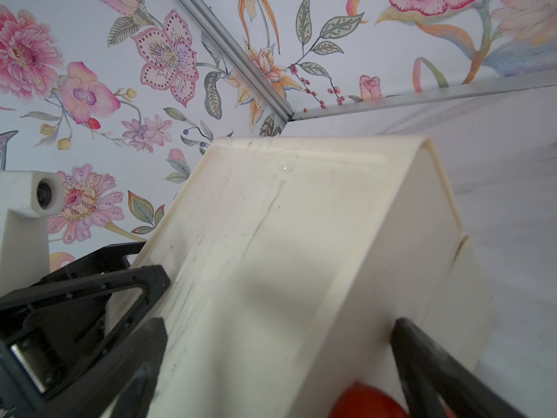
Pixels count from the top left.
Operator: Tell me: the point at (69,235) or the point at (334,199), which is nearer the camera?
Options: the point at (334,199) | the point at (69,235)
Robot: the point at (334,199)
Operator: Tell me: the point at (36,124) or the point at (546,342), which is nearer the camera?
Options: the point at (36,124) | the point at (546,342)
Robot: the point at (546,342)
Operator: Tell me: the point at (306,173) or the point at (249,49), which is nearer the camera?
Options: the point at (306,173) | the point at (249,49)
Robot: the point at (306,173)
